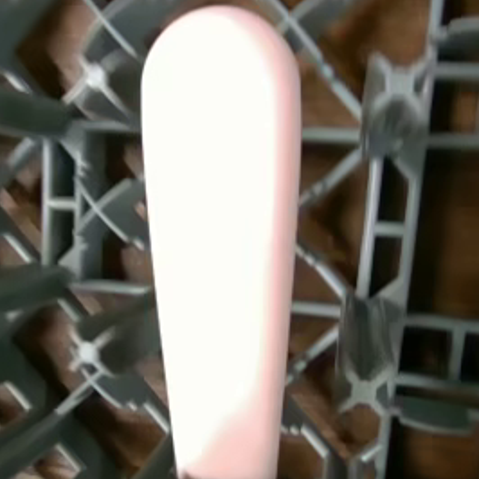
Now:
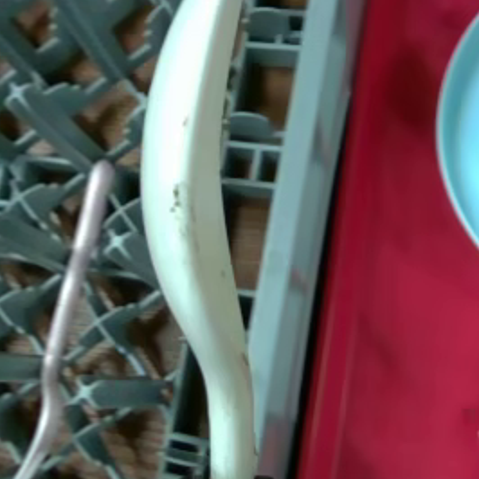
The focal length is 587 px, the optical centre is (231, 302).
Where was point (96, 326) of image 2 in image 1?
hidden
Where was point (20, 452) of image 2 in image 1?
out of view
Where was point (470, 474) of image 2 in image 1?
out of view
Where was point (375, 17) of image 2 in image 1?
out of view
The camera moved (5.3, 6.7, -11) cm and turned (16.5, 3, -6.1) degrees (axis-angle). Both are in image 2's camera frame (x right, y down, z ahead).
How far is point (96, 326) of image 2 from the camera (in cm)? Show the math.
Match in image 1: hidden, so can't triangulate
Depth by eye ≈ 26.3 cm
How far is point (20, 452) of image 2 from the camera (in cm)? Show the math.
Match in image 1: out of view, so can't triangulate
Depth by eye ≈ 27.9 cm
